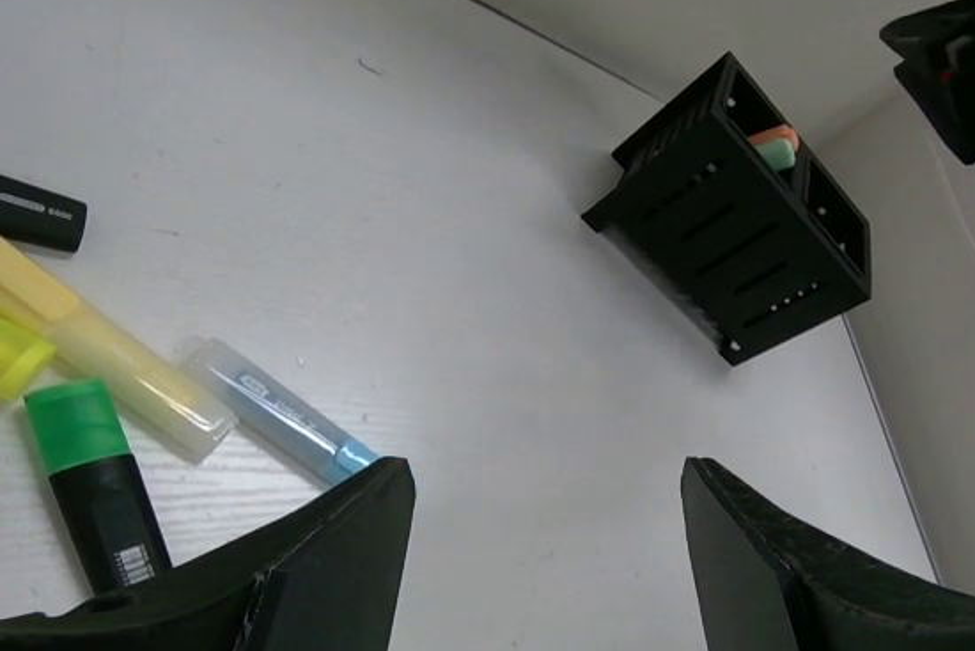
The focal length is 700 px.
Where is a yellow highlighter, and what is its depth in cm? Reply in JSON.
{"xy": [38, 300], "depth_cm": 25.5}
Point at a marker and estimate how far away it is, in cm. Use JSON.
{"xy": [84, 451], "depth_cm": 24.7}
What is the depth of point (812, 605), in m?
0.071
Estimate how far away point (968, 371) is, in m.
0.760
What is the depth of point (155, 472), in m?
0.275
